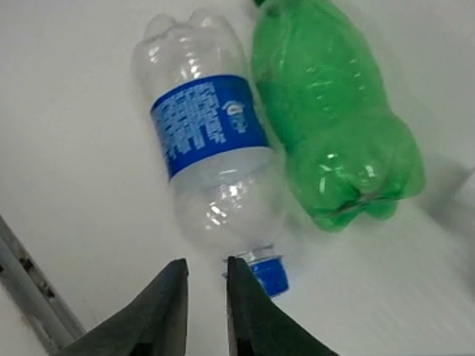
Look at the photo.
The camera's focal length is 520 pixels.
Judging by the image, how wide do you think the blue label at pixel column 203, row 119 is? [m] 0.050
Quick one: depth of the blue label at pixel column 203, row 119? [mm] 251
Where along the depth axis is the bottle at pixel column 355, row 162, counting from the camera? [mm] 218
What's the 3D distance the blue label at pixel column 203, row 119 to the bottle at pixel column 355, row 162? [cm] 7.7
